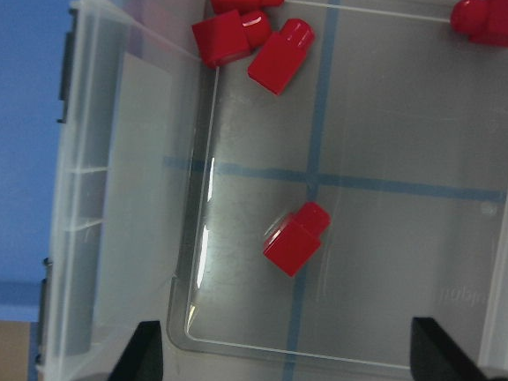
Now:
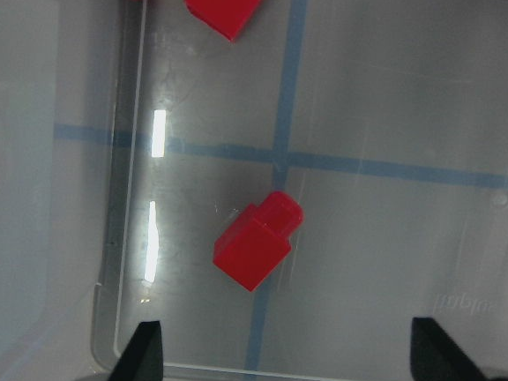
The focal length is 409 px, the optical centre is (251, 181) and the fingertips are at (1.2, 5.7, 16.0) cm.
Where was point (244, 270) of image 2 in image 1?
[286, 259]
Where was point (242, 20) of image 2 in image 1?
[285, 81]
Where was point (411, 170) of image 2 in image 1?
[414, 187]
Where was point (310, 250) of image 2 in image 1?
[337, 248]
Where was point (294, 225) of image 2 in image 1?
[323, 226]
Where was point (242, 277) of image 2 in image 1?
[285, 265]
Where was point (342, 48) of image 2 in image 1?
[357, 97]
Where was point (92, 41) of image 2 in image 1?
[184, 98]
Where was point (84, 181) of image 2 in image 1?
[173, 194]
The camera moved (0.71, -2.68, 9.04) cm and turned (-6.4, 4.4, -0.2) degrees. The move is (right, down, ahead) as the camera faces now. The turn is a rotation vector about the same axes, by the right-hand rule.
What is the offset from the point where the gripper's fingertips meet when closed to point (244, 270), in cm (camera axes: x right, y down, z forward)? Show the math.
Match in image 1: (286, 259)
Lens distortion: small
Without the rotation = (286, 259) rotated by (6.4, -4.4, 0.2) degrees = (254, 212)
Parallax in y = 212 - 270 = -58 px
Pixels from centre = 212 - 181 = 31 px
Depth = (focal length * move down - pixels from centre * move ahead) / parallax = (409 * (-2.68) - 31 * 9.04) / (-58) = (-1096.12 - 280.24) / (-58) = -1376.36 / (-58) = 23.7 cm
Right of the camera = (x - centre x) * depth / focal length = (244 - 251) * 23.7 / 409 = -0.4 cm
Down from the camera = (y - centre y) * depth / focal length = (270 - 181) * 23.7 / 409 = 5.2 cm
From the fingertips = (right, down, depth) - fingertips = (-0.4, 5.2, 23.7) - (1.2, 5.7, 16.0) = (-1.6, -0.5, 7.7) cm
Between the fingers? no
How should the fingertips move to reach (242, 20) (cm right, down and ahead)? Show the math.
Match in image 1: (285, 81)
Lens distortion: small, but the point shifts too little to triangulate reliably
Depth: about 21.2 cm
Right of the camera = (x - centre x) * depth / focal length = (242 - 251) * 21.2 / 409 = -0.5 cm
Down from the camera = (y - centre y) * depth / focal length = (20 - 181) * 21.2 / 409 = -8.3 cm
From the fingertips = (right, down, depth) - fingertips = (-0.5, -8.3, 21.2) - (1.2, 5.7, 16.0) = (-1.7, -14.0, 5.2) cm
Between the fingers? no
